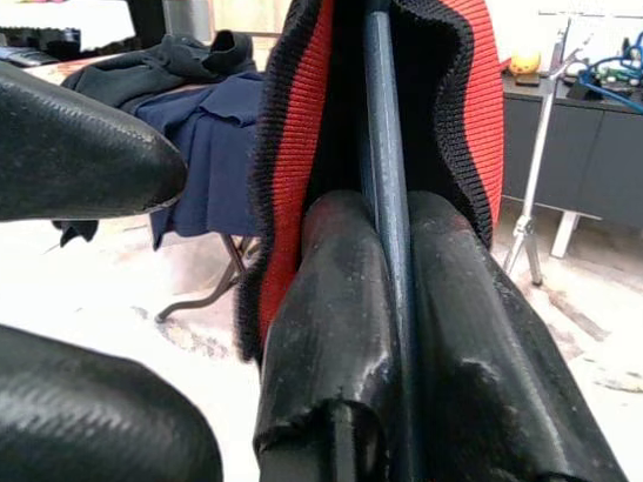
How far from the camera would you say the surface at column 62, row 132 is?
about 85 millimetres

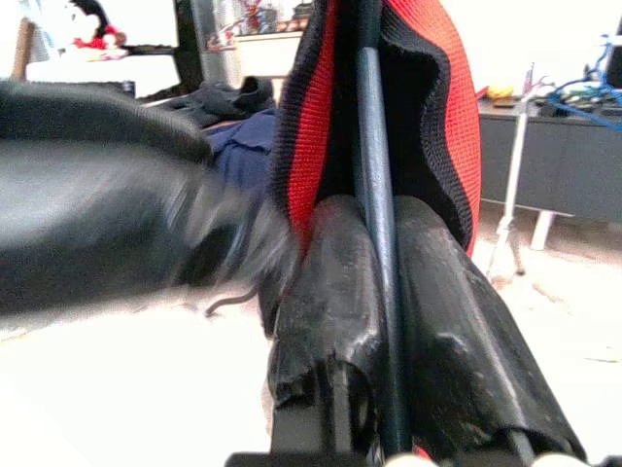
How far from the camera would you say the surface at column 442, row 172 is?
about 97 millimetres

